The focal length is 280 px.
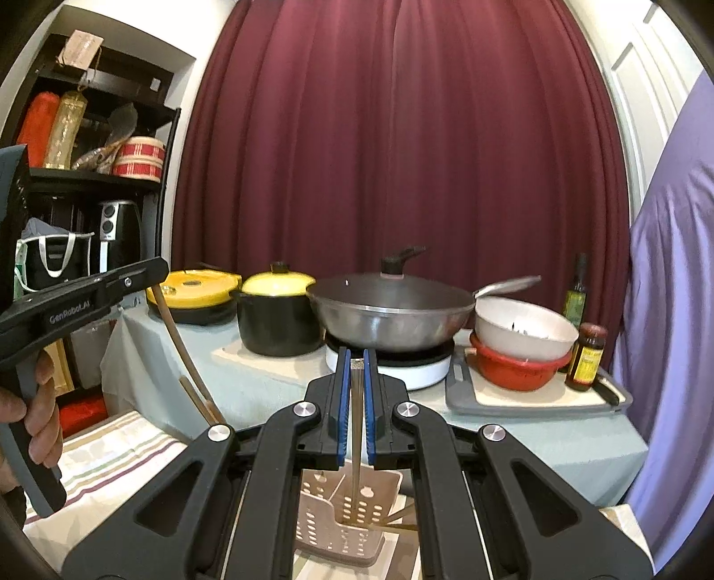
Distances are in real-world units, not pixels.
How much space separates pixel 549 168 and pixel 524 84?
1.047ft

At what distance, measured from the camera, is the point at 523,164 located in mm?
677

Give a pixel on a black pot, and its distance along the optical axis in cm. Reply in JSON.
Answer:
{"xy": [281, 326], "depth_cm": 56.4}

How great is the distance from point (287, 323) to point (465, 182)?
651 millimetres

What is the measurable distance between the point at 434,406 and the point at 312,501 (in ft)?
0.932

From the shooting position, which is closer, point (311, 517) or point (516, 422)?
point (311, 517)

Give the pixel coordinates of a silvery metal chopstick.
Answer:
(356,428)

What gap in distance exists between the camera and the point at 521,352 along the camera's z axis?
38.6cm

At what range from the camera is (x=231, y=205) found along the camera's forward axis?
3.303ft

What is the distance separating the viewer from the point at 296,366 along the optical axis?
55.0 centimetres

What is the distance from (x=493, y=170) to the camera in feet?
2.352

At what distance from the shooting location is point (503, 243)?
746mm

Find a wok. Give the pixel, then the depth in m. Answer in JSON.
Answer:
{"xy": [393, 317], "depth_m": 0.392}

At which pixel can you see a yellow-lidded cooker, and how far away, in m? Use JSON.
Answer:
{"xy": [197, 290], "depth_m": 0.661}

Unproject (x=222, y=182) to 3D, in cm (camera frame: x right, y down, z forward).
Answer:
(-56.7, -44.3, 99.3)

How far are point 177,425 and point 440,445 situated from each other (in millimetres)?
730

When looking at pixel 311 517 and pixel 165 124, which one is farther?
pixel 165 124

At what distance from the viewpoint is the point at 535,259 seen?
2.367 feet

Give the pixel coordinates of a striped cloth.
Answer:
(112, 451)

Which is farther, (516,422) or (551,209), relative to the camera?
(551,209)

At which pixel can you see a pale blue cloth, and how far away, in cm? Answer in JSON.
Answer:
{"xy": [250, 384], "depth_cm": 48.4}

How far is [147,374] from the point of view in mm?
567

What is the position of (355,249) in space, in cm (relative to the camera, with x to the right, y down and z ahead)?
(-0.7, -13.0, 91.7)
